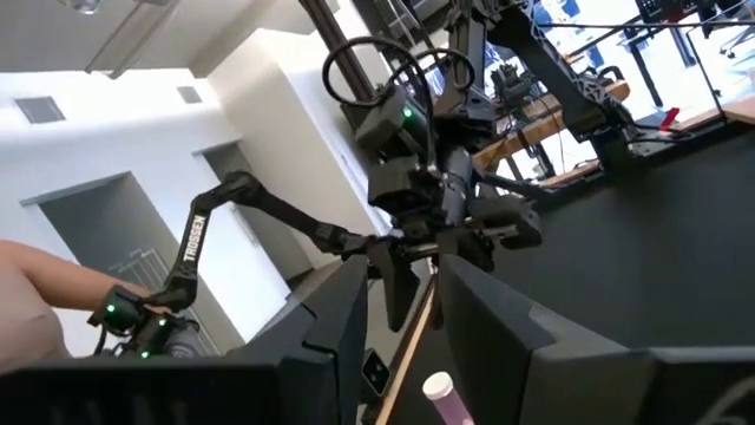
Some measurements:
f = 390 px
Operator: Along the approach axis only, how far from the fingertips to the small pink bottle?
Robot: Around 15.4 centimetres to go.
Operator: Going by the picture from the wrist, should the gripper shift up or shift down to point at the small pink bottle?
Robot: That's a move down.
Operator: Sideways, where's the small pink bottle compared to the fingertips?
Robot: 4.5 centimetres to the right, more or less.
